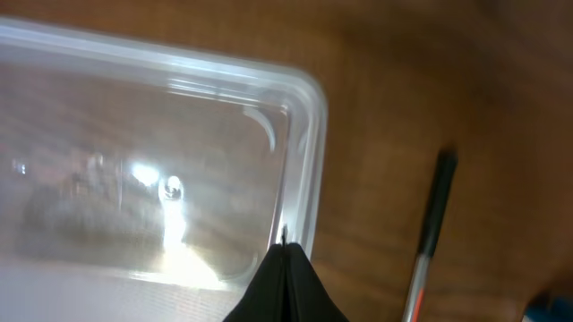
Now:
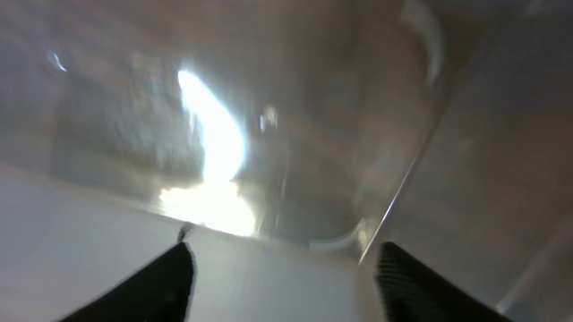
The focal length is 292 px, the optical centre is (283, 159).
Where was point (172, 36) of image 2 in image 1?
[107, 152]
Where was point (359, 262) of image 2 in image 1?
hidden
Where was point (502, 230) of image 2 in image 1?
[353, 271]
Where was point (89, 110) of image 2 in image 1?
[44, 204]
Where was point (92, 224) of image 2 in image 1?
[37, 296]
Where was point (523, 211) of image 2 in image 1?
[363, 256]
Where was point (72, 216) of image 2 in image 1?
[20, 290]
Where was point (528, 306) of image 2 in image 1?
out of view
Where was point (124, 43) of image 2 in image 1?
[74, 157]
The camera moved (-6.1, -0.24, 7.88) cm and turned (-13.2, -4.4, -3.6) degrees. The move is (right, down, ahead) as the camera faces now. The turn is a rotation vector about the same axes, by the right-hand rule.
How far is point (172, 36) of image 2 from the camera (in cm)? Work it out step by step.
Match in image 1: (107, 152)
Lens distortion: small
Corrected for the turn = (107, 152) rotated by (13.2, 4.4, 3.6) degrees = (134, 74)
Disparity in x = 134 − 172 = -38 px
Pixels from centre = 134 − 283 = -149 px
Depth = (focal length × move right − pixels from centre × move ahead) / disparity = (292 × (-6.1) − (-149) × 7.88) / (-38) = (-1781.2 − (-1174.12)) / (-38) = -607.08 / (-38) = 16.0 cm
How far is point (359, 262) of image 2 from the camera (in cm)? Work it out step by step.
Match in image 1: hidden, so can't triangulate
Depth by eye ≈ 19.7 cm
